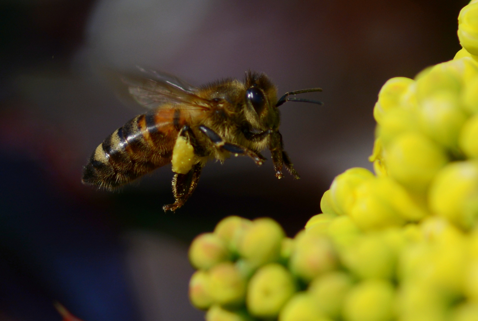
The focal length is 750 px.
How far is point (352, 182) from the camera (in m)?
0.030
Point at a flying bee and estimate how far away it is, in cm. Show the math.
Position in the image: (191, 131)
Edges: (89, 157), (321, 102)
Apparent size = sqrt((321 - 89)**2 + (157 - 102)**2) = 238 px
Actual size ~ 1.5 cm
Depth = focal length * actual size / apparent size = 750 * 1.5 / 238 = 4.7 cm
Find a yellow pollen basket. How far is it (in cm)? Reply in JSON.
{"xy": [183, 156], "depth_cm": 4.4}
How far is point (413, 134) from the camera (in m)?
0.026
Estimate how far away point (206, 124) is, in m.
0.046
